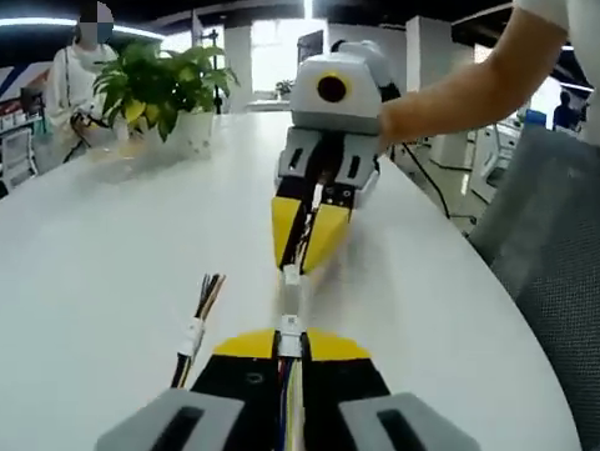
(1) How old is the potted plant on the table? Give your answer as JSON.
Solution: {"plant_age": null, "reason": "can't tell from the photo"}
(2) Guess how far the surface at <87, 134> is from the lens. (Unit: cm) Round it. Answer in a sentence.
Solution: Relative to the camera, the surface at <87, 134> sits at a depth of 90 cm.
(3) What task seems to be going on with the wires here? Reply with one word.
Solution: Connecting
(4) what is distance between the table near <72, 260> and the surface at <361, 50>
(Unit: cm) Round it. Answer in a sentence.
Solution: Taking depth into account, the table near <72, 260> and the surface at <361, 50> are 40 cm apart.
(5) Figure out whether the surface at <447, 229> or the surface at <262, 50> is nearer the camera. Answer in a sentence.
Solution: Between the surface at <262, 50> and the surface at <447, 229>, the one closer to the camera is the surface at <447, 229>.
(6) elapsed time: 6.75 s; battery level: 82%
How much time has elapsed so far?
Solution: The elapsed time is 6.75 s.
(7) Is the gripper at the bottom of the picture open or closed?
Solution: It is closed around a white connector with wires.
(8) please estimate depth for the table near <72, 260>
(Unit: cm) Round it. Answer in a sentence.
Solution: Relative to the camera, the table near <72, 260> sits at a depth of 23 cm.
